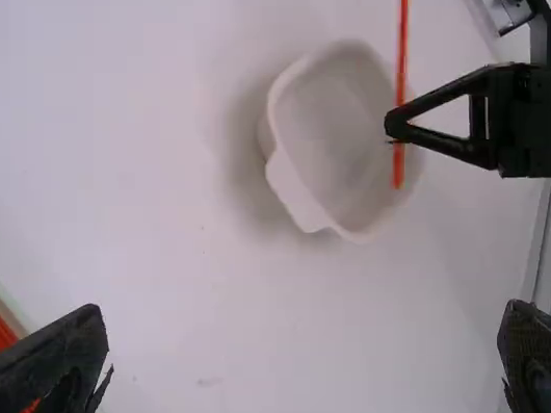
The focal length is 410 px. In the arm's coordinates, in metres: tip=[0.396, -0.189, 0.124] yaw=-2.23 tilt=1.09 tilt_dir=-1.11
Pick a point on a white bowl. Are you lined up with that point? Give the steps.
White bowl: at (326, 147)
Spot straight below the gripper: (107, 353)
Offset right in the image ≈ 0.153 m
Offset up in the image ≈ 0.174 m
Image right, in the arm's axes = (cos(yaw), sin(yaw)) = (cos(-2.23), sin(-2.23)) = (-0.612, -0.790)
Image up, in the arm's axes = (-sin(yaw), cos(yaw)) = (0.790, -0.612)
Move = offset right · image right + offset up · image up = 0.153 · (-0.612, -0.790) + 0.174 · (0.790, -0.612) = (0.044, -0.227) m
Goal = tip + move = (0.396, -0.189) + (0.044, -0.227) = (0.440, -0.416) m
Length of the move = √(0.044² + (-0.227)²) = 0.231 m
Lined up (within 0.02 m)? 0.231 ≥ 0.02, so no
